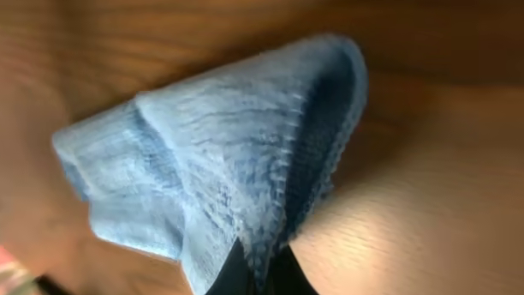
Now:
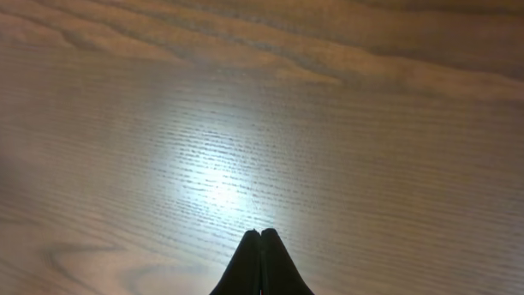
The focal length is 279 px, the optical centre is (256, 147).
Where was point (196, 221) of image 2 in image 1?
hidden
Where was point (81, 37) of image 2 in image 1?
[114, 89]
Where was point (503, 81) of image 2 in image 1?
out of view
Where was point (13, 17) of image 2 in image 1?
[71, 77]
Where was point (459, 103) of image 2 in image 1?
out of view
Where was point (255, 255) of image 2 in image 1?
on the gripper
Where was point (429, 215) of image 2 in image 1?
out of view
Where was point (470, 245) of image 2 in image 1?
out of view
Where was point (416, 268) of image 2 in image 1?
out of view
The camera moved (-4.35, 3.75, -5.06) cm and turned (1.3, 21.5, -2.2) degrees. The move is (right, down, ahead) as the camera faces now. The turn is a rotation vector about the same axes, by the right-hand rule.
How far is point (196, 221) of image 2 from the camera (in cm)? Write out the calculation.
In image 1: hidden, so can't triangulate
Estimated depth ≈ 23.9 cm
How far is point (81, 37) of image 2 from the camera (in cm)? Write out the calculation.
In image 1: (114, 89)
Lens distortion: small
With the camera's turn undone = (114, 89) rotated by (-1.3, -21.5, 2.2) degrees = (-54, 67)
Shift in x = -54 − 81 = -135 px
Pixels from centre = -54 − 256 = -310 px
Depth = (focal length × move right − pixels from centre × move ahead) ÷ shift = (279 × (-4.35) − (-310) × (-5.06)) ÷ (-135) = (-1213.65 − 1568.6) ÷ (-135) = -2782.25 ÷ (-135) = 20.6 cm
